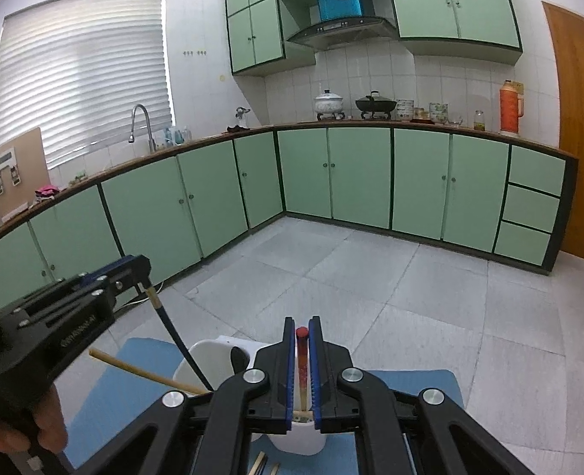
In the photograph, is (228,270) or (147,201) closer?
(147,201)

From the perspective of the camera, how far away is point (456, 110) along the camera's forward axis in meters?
1.495

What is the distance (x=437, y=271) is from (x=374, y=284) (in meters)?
0.400

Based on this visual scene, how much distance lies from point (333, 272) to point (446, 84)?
5.310ft

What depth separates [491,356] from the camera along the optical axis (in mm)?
742

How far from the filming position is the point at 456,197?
4.351 ft

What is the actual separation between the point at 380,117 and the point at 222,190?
4.082 feet

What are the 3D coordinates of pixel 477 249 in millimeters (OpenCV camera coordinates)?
(1161, 54, 1344)

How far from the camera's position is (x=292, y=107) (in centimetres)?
237.3

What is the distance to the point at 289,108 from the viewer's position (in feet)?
7.902

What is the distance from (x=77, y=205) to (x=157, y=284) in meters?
0.700

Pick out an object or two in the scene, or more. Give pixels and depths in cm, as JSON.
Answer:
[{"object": "mat", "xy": [139, 389], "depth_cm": 31.5}, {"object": "holder", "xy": [301, 436], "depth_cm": 18.7}]

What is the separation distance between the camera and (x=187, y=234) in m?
1.522

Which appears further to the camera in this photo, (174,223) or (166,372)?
(174,223)

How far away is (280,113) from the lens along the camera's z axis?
2.497 metres

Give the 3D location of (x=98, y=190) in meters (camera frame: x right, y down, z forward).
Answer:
(-0.974, -0.255, 1.040)

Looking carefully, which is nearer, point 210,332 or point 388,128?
point 210,332

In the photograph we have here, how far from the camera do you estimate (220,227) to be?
1727 millimetres
